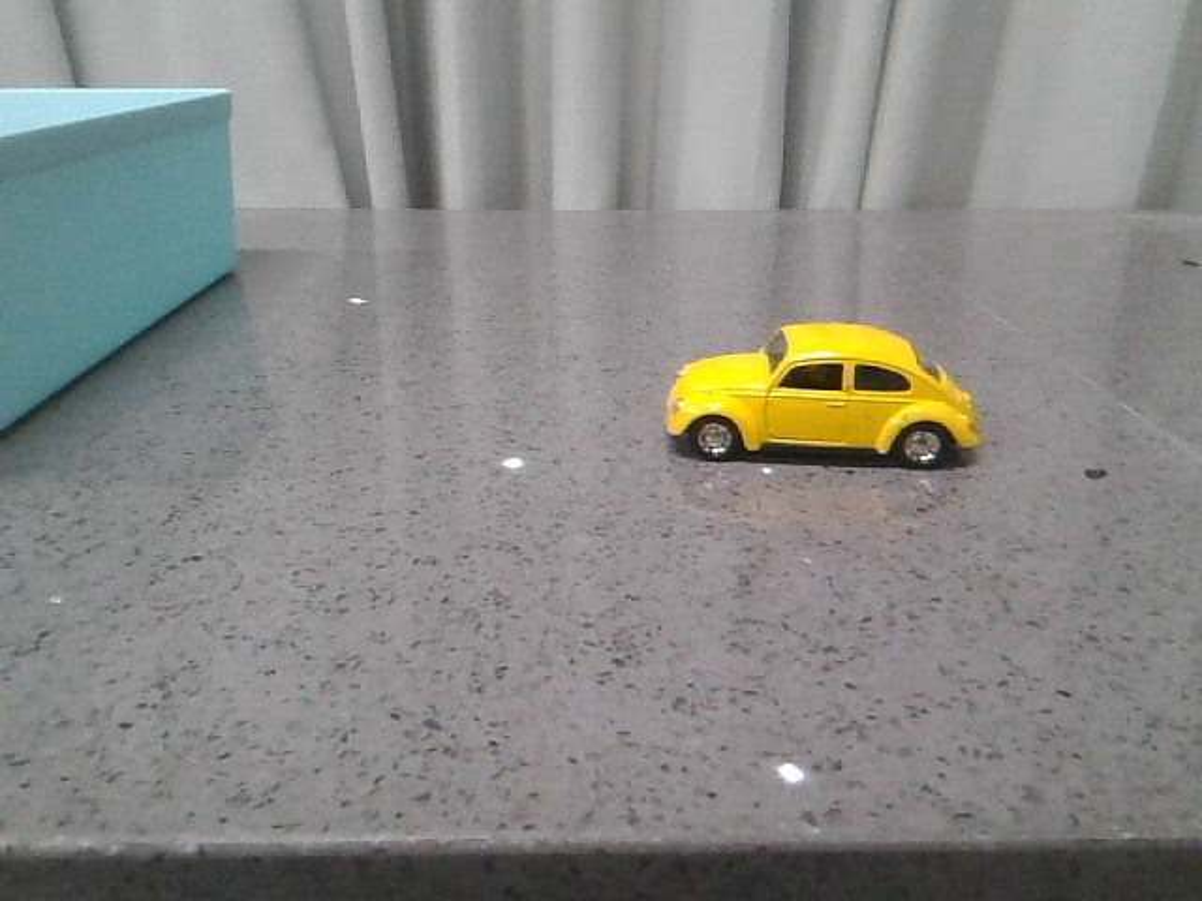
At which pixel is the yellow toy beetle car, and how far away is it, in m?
(866, 387), 0.304 m
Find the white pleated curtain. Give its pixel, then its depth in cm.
(340, 104), 79.1 cm
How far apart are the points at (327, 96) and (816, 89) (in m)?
0.408
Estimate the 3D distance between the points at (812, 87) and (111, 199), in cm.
55.2
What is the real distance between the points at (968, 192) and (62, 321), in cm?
71.3
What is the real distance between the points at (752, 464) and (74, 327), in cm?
27.6
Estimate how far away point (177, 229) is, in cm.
46.7
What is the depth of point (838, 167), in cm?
73.9
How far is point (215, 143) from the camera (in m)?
0.511
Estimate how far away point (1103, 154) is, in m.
0.753
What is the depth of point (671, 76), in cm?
75.6
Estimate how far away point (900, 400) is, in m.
0.305
